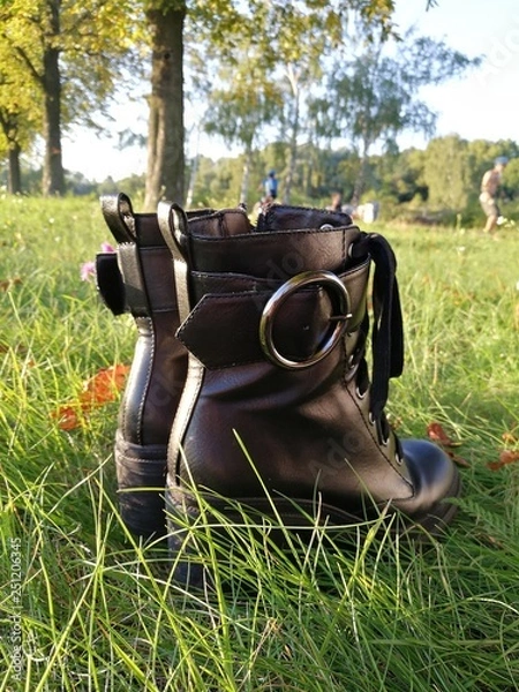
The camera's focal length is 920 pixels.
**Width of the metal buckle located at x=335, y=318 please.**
Approximately 5.2 centimeters

